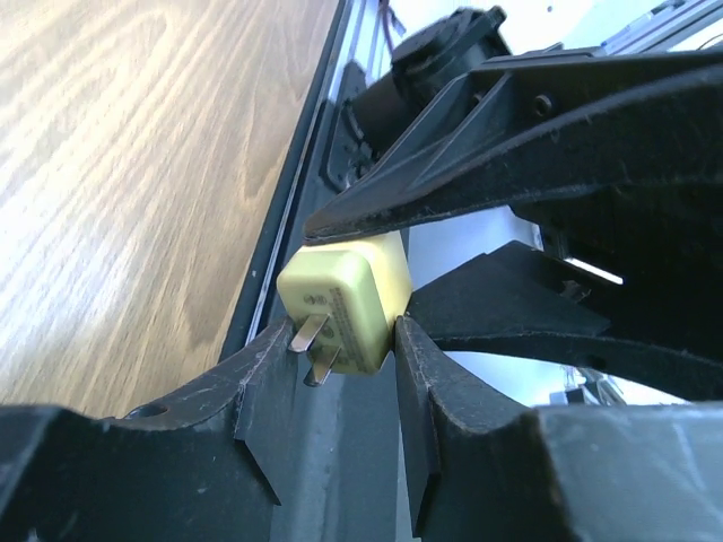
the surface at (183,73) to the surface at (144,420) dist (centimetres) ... 27
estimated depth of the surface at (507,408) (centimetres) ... 7
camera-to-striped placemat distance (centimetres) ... No striped placemat in this image
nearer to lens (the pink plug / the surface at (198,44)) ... Can't see any pink plug
